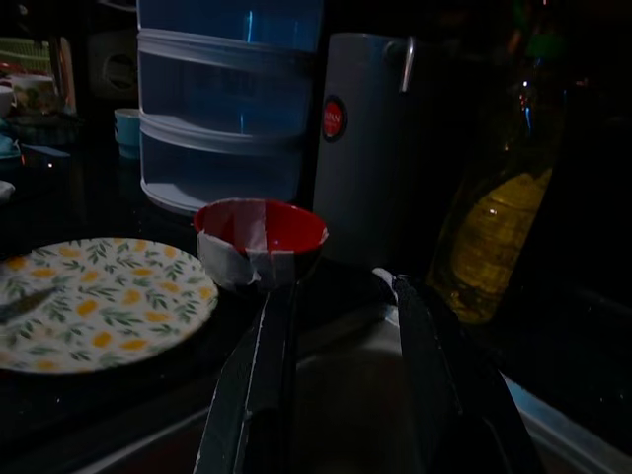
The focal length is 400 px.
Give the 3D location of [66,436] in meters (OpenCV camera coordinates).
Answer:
(-0.152, 0.127, 0.241)

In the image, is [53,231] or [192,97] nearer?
[53,231]

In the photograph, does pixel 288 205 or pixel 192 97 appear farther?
pixel 192 97

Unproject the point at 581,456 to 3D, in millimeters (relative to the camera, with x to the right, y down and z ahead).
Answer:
(187, 159, 275)

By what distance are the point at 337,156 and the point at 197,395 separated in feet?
0.836

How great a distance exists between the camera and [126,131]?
27.59 inches

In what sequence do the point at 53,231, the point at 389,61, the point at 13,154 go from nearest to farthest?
the point at 389,61 < the point at 53,231 < the point at 13,154

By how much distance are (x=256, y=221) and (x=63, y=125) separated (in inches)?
22.28

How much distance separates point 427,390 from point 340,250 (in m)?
0.368

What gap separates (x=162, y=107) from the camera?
1.700ft

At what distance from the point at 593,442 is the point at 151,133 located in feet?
1.724

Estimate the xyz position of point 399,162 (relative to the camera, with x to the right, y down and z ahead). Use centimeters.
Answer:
(8.4, -6.7, 39.3)

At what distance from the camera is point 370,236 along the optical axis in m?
0.427

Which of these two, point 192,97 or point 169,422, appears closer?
point 169,422

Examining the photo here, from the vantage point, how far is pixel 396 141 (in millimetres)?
384

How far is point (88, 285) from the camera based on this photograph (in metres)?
0.353

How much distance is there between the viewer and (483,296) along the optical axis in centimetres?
36.8

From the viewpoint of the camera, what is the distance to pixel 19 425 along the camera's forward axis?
0.233 m

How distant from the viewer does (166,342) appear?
0.303 m

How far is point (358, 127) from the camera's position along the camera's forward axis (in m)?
0.385

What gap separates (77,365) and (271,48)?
15.34 inches

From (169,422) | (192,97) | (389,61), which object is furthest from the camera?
(192,97)

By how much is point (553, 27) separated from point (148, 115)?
449 mm
